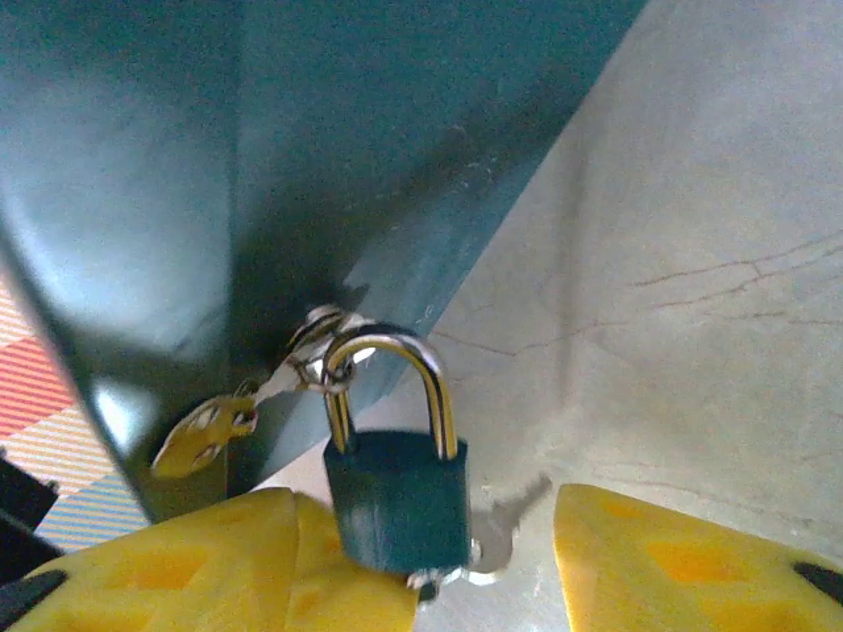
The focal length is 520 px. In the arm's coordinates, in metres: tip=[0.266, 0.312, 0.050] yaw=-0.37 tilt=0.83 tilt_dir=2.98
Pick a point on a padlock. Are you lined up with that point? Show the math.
Padlock: pixel (397, 503)
Where the gripper would land if lowered straight down: (550, 406)
Error right in the picture ~ -0.001 m
Error up in the picture ~ 0.007 m, after correcting for the viewing angle (in raw pixels, the point is below the landing spot)
Picture right, in the arm's axes = (cos(yaw), sin(yaw)) = (cos(-0.37), sin(-0.37)) = (0.932, -0.362)
Picture up, in the arm's axes = (-sin(yaw), cos(yaw)) = (0.362, 0.932)
Move = error right * picture right + error up * picture up = -0.001 * (0.932, -0.362) + 0.007 * (0.362, 0.932) = (0.002, 0.007) m
Target = tip + move = (0.266, 0.312) + (0.002, 0.007) = (0.268, 0.319) m
Distance to move = sqrt(0.002**2 + 0.007**2) = 0.007 m
Lined up (within 0.02 m)? 0.007 < 0.02, so yes
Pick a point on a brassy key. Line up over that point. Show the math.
Brassy key: pixel (199, 439)
Where the gripper would land if lowered straight down: (550, 406)
Error right in the picture ~ -0.018 m
Error up in the picture ~ 0.025 m, after correcting for the viewing angle (in raw pixels, the point is below the landing spot)
Picture right, in the arm's axes = (cos(yaw), sin(yaw)) = (cos(-0.37), sin(-0.37)) = (0.932, -0.362)
Picture up, in the arm's axes = (-sin(yaw), cos(yaw)) = (0.362, 0.932)
Move = error right * picture right + error up * picture up = -0.018 * (0.932, -0.362) + 0.025 * (0.362, 0.932) = (-0.008, 0.030) m
Target = tip + move = (0.266, 0.312) + (-0.008, 0.030) = (0.258, 0.342) m
Distance to move = sqrt((-0.008)**2 + 0.030**2) = 0.031 m
Lined up to begin with (within 0.02 m)? 0.031 >= 0.02, so no
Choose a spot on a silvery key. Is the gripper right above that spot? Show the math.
Silvery key: pixel (491, 554)
Where the gripper would land if lowered straight down: (550, 406)
Error right in the picture ~ -0.011 m
Error up in the picture ~ -0.076 m
Picture right, in the arm's axes = (cos(yaw), sin(yaw)) = (cos(-0.37), sin(-0.37)) = (0.932, -0.362)
Picture up, in the arm's axes = (-sin(yaw), cos(yaw)) = (0.362, 0.932)
Move = error right * picture right + error up * picture up = -0.011 * (0.932, -0.362) + (-0.076) * (0.362, 0.932) = (-0.038, -0.067) m
Target = tip + move = (0.266, 0.312) + (-0.038, -0.067) = (0.228, 0.245) m
Distance to move = sqrt((-0.038)**2 + (-0.067)**2) = 0.077 m
Lined up (within 0.02 m)? 0.077 >= 0.02, so no
